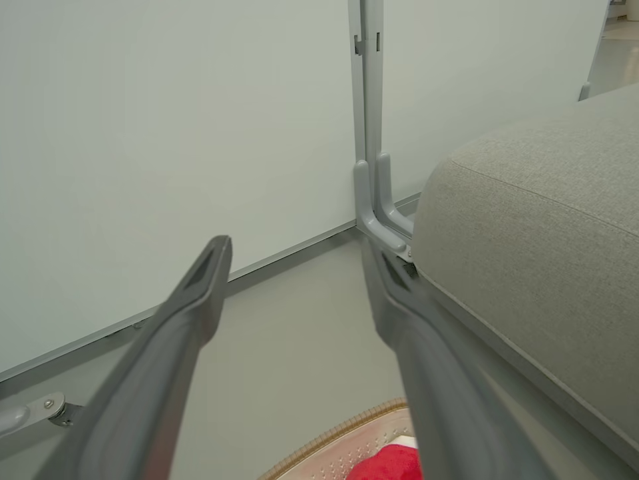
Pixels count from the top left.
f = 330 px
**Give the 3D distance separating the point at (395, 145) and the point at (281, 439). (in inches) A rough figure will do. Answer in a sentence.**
As the crow flies, the point at (395, 145) to the point at (281, 439) is 26 inches.

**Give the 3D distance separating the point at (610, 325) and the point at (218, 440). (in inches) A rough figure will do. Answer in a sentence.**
As the crow flies, the point at (610, 325) to the point at (218, 440) is 21 inches.

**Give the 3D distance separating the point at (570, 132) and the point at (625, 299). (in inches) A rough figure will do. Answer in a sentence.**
As the crow flies, the point at (570, 132) to the point at (625, 299) is 10 inches.

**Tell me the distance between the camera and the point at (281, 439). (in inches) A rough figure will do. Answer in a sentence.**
From the viewpoint of this photo, the point at (281, 439) is 20 inches away.

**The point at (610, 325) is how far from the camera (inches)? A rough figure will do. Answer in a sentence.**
Along the camera's viewing axis, the point at (610, 325) is 14 inches out.

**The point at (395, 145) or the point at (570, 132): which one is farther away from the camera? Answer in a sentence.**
As for the point at (395, 145) and the point at (570, 132), the farther away is the point at (395, 145).

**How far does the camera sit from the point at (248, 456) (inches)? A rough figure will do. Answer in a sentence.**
In camera coordinates, the point at (248, 456) has a depth of 19 inches.

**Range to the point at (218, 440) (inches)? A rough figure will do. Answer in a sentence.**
Along the camera's viewing axis, the point at (218, 440) is 20 inches out.

